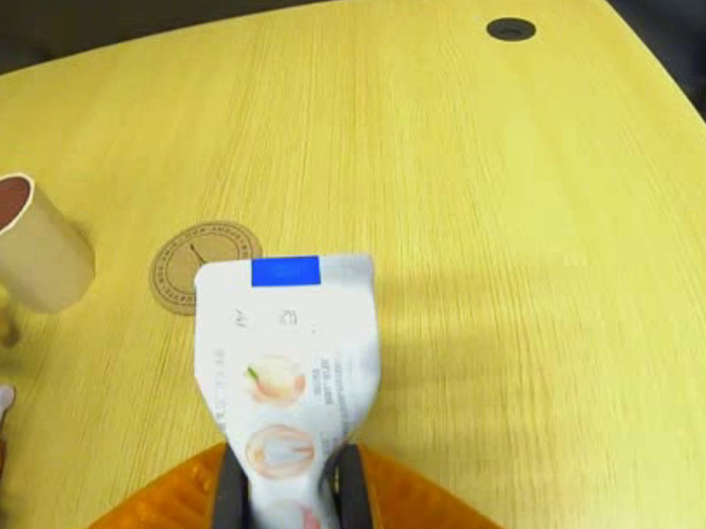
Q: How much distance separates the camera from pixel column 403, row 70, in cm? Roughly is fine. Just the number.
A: 53
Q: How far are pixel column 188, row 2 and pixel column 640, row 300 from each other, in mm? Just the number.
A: 654
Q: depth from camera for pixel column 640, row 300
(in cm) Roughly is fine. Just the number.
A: 32
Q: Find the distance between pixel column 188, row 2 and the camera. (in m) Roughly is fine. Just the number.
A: 0.63
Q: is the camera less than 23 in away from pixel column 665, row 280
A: yep
